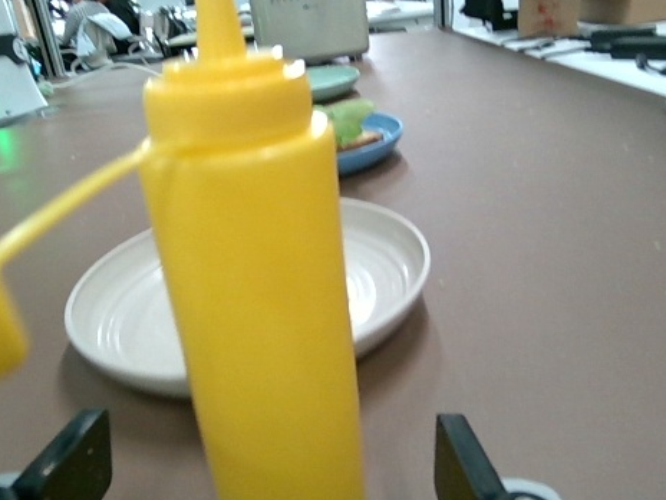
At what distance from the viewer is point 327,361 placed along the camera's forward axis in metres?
0.140

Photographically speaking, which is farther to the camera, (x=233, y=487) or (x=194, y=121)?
(x=233, y=487)

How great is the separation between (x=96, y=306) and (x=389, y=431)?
0.174 metres

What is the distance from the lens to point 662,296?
11.19 inches

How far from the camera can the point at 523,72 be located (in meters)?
0.847

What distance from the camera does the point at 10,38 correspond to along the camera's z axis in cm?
99.4

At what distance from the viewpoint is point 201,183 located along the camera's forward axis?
0.115m

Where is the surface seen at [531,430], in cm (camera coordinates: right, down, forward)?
(7.5, 6.8, 21.6)

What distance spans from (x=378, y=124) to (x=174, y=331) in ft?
1.228

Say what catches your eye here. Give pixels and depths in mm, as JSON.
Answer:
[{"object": "yellow squeeze bottle", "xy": [254, 306], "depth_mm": 128}]

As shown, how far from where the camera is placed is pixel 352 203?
1.259 ft

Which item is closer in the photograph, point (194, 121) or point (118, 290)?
point (194, 121)

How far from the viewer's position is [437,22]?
1.507m

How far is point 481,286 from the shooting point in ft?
1.021

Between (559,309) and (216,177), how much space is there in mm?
224

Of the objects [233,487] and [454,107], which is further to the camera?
[454,107]

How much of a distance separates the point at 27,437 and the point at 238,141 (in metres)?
0.200

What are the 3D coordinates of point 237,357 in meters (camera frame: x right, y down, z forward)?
(-0.023, 0.026, 0.136)
